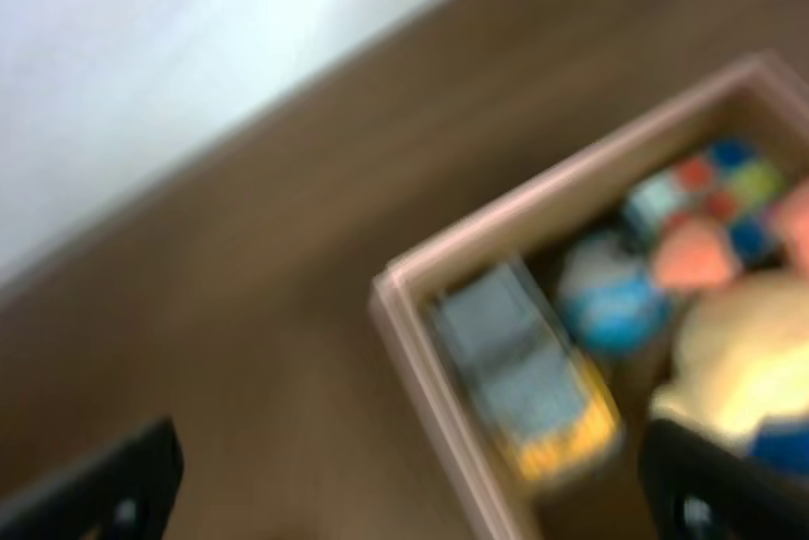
left/right + up/down from the gripper's centerline to the multicoloured puzzle cube at column 722, row 185
Give it in inches. A rough figure will do. Write numbers in words.
Answer:
Six inches right; zero inches up.
left/right + up/down from the gripper's centerline to the container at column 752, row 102
Give it in inches. A rough figure will do. Write numbers in words.
Answer:
Six inches right; two inches up.
Would a 4 inches advance of the TCP along its approach vector fall short of the container?
Answer:
Yes.
Tell me whether the jaws would still fall short of the multicoloured puzzle cube at column 722, row 185 once pushed 10 inches along their axis.
Answer:
No.
